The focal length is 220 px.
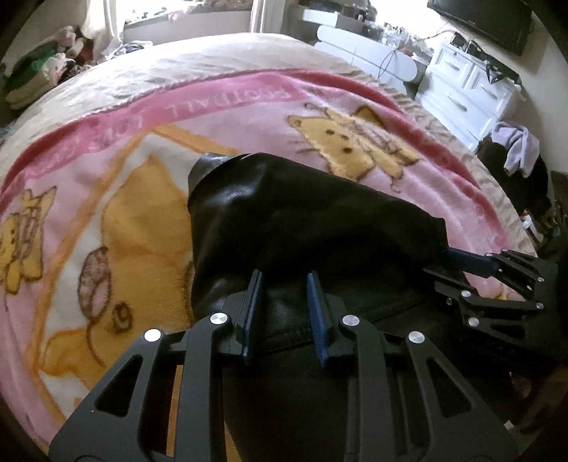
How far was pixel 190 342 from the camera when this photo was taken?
0.208 feet

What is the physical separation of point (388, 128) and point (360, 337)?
1.276 feet

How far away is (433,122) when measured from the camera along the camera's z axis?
45.8 cm

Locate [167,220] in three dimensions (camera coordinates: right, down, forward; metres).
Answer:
(-0.116, -0.007, 0.197)

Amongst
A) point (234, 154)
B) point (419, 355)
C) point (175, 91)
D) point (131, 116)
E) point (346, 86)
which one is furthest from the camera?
point (346, 86)

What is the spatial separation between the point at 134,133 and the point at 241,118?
0.18m

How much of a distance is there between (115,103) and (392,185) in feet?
1.95

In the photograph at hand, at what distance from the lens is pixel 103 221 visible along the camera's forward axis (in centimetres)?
18.5

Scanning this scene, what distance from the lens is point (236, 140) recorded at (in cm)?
27.2

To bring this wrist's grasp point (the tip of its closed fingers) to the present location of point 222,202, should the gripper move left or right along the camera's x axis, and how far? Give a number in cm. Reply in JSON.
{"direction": "left", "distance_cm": 3.9}

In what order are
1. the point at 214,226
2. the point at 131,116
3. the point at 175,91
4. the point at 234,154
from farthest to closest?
1. the point at 175,91
2. the point at 131,116
3. the point at 234,154
4. the point at 214,226

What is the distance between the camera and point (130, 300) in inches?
5.81

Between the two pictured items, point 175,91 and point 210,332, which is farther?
point 175,91

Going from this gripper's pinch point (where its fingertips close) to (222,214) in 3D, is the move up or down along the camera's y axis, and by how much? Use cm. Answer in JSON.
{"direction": "up", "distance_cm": 4.2}

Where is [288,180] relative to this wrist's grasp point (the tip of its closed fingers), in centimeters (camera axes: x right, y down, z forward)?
(0.3, -6.5, 1.1)

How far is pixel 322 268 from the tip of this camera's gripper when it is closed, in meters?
0.03

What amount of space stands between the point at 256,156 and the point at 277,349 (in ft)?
0.40

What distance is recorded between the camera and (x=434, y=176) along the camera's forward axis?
0.28m

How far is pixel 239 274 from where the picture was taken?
0.12 m

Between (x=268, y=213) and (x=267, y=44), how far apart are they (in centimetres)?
100.6

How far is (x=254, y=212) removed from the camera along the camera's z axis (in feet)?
0.44

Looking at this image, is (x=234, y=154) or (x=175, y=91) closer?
(x=234, y=154)

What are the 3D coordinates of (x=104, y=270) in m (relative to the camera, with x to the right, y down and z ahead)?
(-0.172, 0.042, 0.156)

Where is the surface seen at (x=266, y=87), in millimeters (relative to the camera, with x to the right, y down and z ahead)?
(-34, -280, 376)

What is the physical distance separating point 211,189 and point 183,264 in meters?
0.07

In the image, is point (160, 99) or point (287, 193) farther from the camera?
point (160, 99)

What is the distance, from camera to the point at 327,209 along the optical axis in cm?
14.1
